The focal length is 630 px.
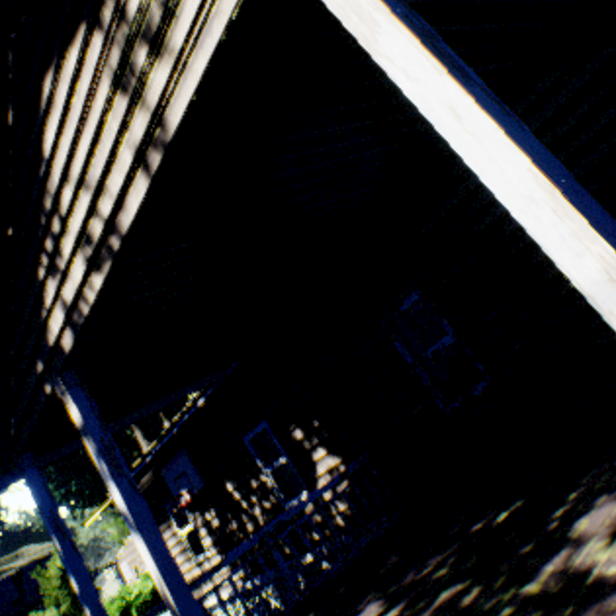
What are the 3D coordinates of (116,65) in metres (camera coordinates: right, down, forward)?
(-1.30, -1.64, 3.92)

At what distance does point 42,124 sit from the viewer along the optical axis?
4898 millimetres

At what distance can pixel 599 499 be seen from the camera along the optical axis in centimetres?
565

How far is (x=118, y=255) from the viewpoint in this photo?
466 centimetres

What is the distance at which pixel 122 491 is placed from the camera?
601 centimetres

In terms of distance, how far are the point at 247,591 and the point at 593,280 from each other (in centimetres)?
1486

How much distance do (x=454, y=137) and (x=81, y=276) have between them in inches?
147

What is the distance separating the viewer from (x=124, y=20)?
3.71 metres

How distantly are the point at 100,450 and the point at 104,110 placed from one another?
341 centimetres

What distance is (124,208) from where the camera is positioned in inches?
173

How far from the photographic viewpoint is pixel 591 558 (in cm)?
465

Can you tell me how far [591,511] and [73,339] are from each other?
4590mm

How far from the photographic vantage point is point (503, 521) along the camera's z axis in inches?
269

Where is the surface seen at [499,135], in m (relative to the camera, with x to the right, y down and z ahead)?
(0.71, -0.67, 2.40)

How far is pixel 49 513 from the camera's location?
7.90 metres

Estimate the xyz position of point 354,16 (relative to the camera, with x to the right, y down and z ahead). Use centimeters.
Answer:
(19, -128, 262)
